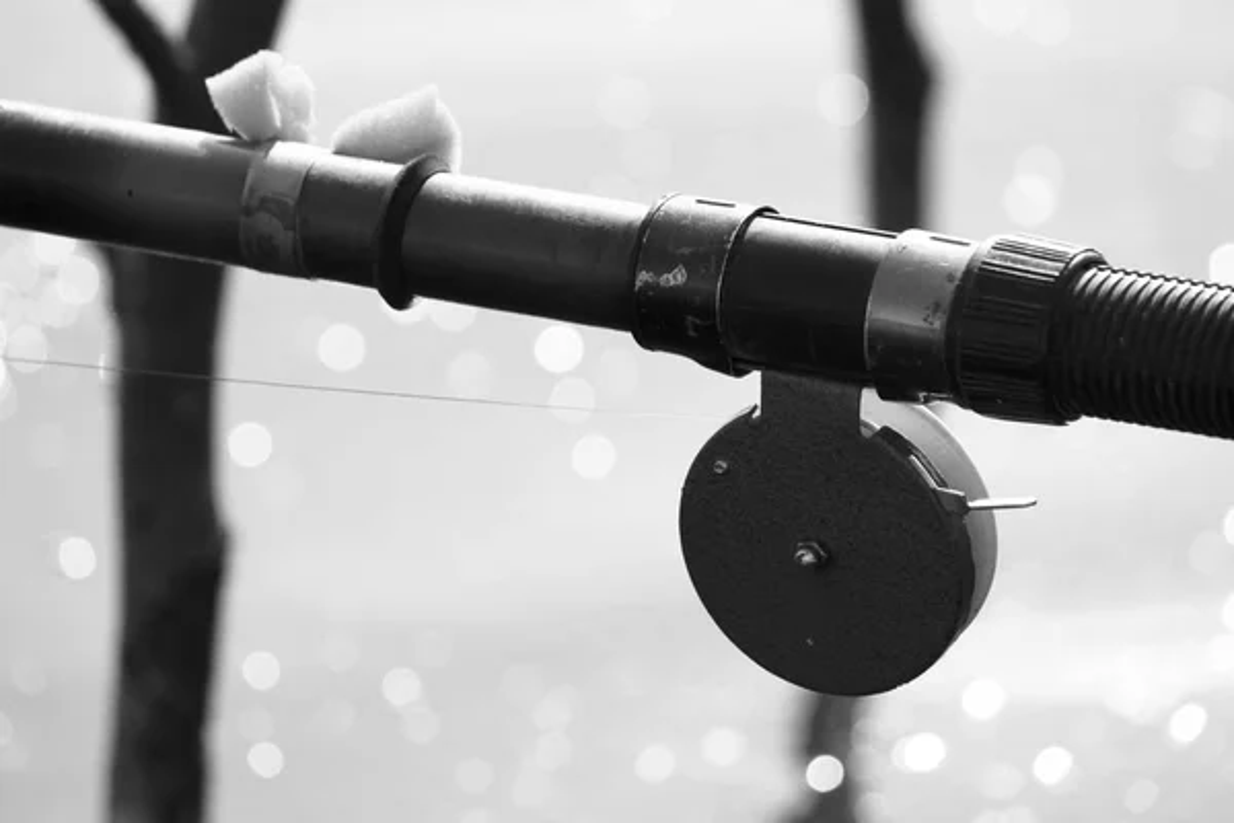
> Estimate the distance from the camera to the reel spool. Answer in inches.
17.7 inches.
> How far is the surface at <724, 468> from me, looking through this camera? Answer in inches.
18.1 inches.
> What distance separates the surface at <910, 249> from the camera? Answer in inches.
16.6 inches.
